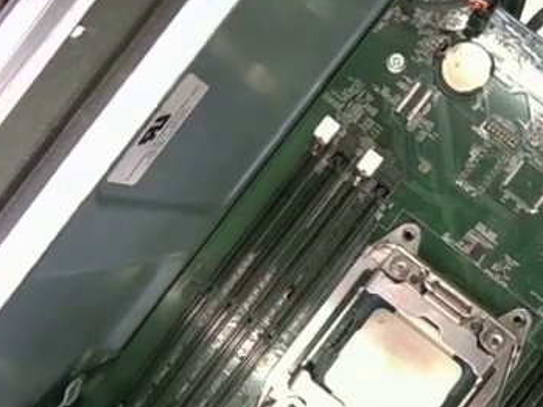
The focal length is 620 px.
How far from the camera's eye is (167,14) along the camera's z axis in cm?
10.5

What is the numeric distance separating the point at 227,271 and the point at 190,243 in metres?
0.019

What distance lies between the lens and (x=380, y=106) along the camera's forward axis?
9.69 inches

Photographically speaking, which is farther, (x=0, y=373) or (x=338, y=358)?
(x=338, y=358)

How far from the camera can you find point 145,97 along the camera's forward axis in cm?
10.5

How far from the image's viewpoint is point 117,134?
10.6cm

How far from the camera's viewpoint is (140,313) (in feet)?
0.833

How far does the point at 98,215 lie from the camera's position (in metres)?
0.148

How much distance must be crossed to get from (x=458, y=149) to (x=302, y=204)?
0.066m

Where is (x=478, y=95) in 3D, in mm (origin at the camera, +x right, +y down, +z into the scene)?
(83, -44, 240)

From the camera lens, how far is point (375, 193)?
23.5 cm

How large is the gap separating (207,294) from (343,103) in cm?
9.4

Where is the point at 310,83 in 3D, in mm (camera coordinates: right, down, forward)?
(15, -46, 236)

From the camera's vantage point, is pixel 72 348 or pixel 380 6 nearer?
pixel 72 348

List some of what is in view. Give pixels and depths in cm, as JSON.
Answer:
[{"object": "cpu", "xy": [388, 368], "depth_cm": 23.4}]

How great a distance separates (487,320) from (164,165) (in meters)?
0.141

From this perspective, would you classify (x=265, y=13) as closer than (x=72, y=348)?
Yes

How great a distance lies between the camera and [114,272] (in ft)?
0.631
